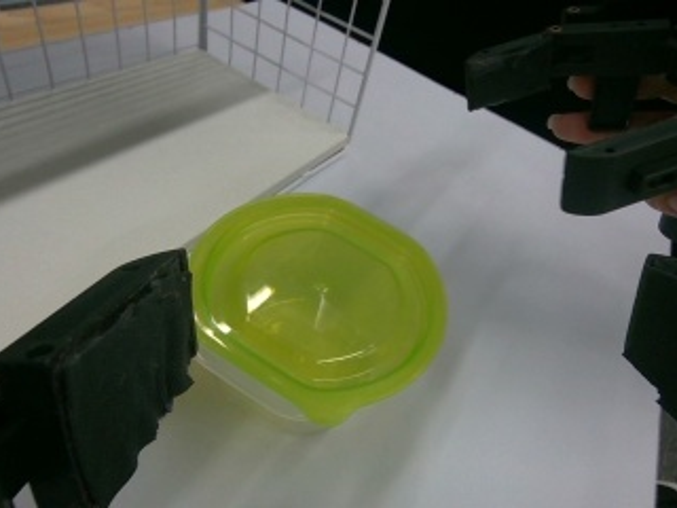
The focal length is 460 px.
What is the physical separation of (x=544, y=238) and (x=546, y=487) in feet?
0.647

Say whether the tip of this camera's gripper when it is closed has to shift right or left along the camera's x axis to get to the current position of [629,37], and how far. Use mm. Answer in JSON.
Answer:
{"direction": "right", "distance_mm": 103}

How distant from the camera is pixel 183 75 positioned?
1.175 feet

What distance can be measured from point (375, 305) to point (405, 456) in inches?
2.94

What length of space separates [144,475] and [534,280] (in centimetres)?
25.9

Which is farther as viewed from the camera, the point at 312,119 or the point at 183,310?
the point at 312,119

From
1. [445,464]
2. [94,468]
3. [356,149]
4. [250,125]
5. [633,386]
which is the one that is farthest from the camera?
[356,149]

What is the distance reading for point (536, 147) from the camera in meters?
0.455

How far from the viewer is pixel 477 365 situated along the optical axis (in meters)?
0.254

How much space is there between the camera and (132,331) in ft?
0.227

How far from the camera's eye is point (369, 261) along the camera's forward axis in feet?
0.680

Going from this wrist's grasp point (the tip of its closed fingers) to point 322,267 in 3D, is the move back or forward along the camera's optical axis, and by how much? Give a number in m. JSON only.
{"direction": "forward", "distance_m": 0.089}

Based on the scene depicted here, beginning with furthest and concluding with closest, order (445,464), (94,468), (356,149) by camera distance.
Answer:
(356,149)
(445,464)
(94,468)

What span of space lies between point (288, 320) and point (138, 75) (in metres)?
0.261

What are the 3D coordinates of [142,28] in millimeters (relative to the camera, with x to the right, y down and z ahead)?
(-173, -201, 419)

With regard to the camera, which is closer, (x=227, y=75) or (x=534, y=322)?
(x=534, y=322)

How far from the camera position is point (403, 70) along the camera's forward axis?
503 millimetres

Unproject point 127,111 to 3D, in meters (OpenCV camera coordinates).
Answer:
(-0.138, -0.094, 0.312)

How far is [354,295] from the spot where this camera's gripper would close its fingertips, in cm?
8.3

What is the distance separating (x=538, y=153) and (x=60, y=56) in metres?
0.417

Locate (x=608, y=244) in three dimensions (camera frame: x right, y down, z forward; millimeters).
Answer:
(225, -8, 367)

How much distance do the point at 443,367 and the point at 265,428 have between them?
0.100m

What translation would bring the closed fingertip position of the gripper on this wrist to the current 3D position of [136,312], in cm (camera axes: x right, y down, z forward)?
(-4.7, 0.1, -4.2)

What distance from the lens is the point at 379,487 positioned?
197mm

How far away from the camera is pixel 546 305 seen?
0.300 metres

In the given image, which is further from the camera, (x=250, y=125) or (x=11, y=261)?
(x=250, y=125)

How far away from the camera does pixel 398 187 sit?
0.351 m
